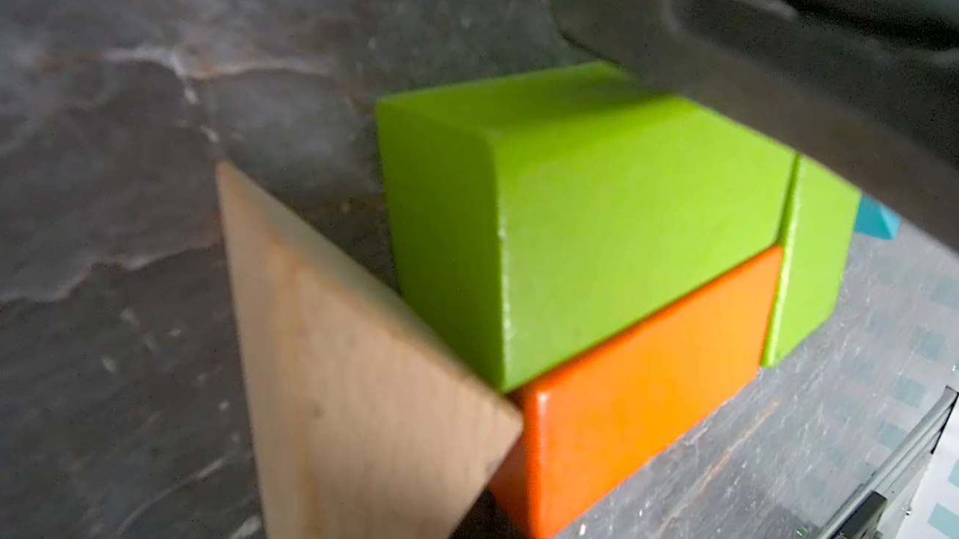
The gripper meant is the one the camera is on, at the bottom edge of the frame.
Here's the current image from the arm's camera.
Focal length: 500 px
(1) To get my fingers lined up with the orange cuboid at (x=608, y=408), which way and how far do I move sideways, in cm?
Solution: 1.8 cm right
